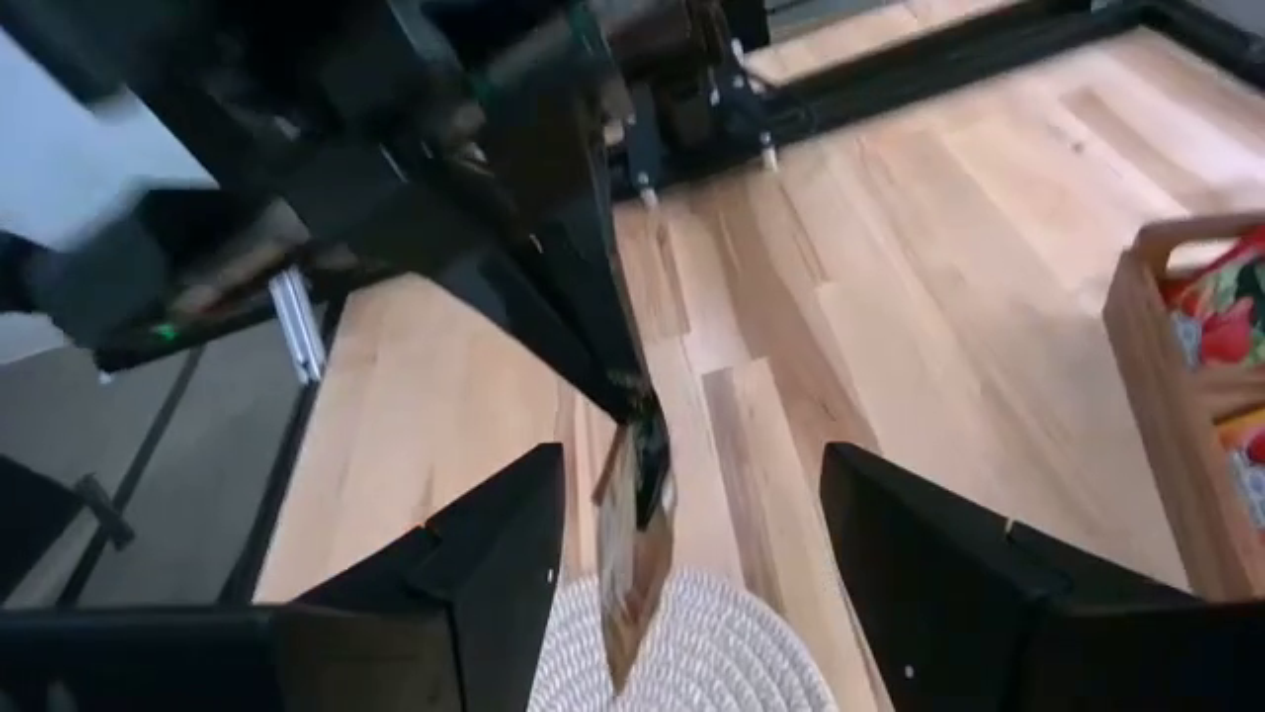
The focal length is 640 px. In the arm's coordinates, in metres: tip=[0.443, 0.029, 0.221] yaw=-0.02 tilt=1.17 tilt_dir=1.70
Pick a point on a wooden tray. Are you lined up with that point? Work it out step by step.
Wooden tray: pixel (1182, 398)
Spot straight below the gripper: below the image
Gap right in the image ≈ 0.167 m
Gap up in the image ≈ 0.113 m
Image right, in the arm's axes = (cos(yaw), sin(yaw)) = (cos(-0.02), sin(-0.02)) = (1.000, -0.020)
Image up, in the arm's axes = (-sin(yaw), cos(yaw)) = (0.020, 1.000)
Move = gap right × image right + gap up × image up = 0.167 × (1.000, -0.020) + 0.113 × (0.020, 1.000) = (0.169, 0.110) m
Target = tip + move = (0.443, 0.029) + (0.169, 0.110) = (0.612, 0.139) m
Distance to move = √(0.169² + 0.110²) = 0.202 m
Lined up (within 0.02 m)? 0.202 ≥ 0.02, so no
